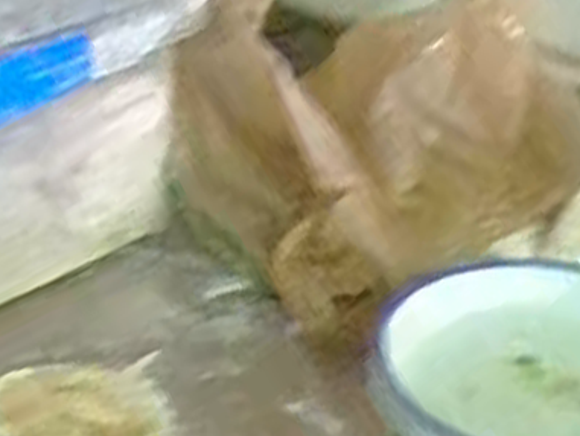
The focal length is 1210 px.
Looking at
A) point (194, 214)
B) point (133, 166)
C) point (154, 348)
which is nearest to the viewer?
point (154, 348)

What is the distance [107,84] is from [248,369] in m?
0.155

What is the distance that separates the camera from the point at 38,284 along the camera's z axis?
0.619 m

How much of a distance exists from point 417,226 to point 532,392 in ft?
0.379

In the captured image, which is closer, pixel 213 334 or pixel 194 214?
pixel 213 334

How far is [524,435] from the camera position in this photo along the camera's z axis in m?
0.531

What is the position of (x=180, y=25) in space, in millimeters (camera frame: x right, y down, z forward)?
(-56, -98, 617)

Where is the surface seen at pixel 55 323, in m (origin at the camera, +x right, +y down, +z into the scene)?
(-0.116, 0.052, 0.591)

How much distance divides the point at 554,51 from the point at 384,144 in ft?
0.334

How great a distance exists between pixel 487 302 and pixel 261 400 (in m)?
0.110

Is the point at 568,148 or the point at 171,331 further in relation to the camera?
the point at 568,148

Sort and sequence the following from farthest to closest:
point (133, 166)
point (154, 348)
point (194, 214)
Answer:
point (194, 214), point (133, 166), point (154, 348)

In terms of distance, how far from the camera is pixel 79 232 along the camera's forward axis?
622mm

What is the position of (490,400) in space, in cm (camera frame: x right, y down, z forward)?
(8.8, 8.0, 53.7)

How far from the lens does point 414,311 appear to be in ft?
1.763

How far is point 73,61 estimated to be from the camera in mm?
561

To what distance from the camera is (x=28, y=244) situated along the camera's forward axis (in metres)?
0.601

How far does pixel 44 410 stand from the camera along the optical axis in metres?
0.525

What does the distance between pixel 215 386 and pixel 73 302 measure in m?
0.108

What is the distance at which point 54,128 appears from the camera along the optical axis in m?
0.575

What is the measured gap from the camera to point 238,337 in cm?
59.2

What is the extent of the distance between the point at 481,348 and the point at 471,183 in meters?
0.112

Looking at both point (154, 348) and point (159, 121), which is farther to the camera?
point (159, 121)
